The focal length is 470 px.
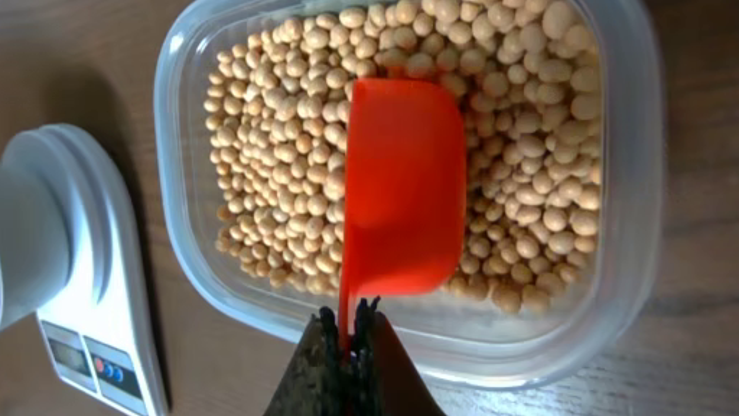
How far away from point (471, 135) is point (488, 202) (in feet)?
0.065

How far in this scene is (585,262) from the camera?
0.399ft

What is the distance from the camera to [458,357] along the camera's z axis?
13.3cm

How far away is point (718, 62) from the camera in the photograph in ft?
0.475

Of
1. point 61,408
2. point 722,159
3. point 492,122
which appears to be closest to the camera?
point 492,122

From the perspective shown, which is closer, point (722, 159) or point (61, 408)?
point (722, 159)

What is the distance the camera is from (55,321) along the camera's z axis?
373 millimetres

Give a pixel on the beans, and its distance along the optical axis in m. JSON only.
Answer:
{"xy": [274, 175], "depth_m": 0.171}

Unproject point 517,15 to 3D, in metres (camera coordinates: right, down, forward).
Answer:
(0.036, -0.047, 0.115)

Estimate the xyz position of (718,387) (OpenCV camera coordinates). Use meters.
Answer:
(0.112, 0.058, 0.162)

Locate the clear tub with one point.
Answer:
(628,145)

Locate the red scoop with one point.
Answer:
(404,181)

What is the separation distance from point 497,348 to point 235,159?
0.117m

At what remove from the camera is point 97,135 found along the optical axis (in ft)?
1.084

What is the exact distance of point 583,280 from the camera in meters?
0.118

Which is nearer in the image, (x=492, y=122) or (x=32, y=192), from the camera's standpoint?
(x=492, y=122)

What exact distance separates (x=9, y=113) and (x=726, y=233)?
518mm

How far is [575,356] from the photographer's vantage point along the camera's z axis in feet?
0.382

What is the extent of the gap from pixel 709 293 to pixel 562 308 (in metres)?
0.071

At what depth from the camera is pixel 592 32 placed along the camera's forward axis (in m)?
0.105
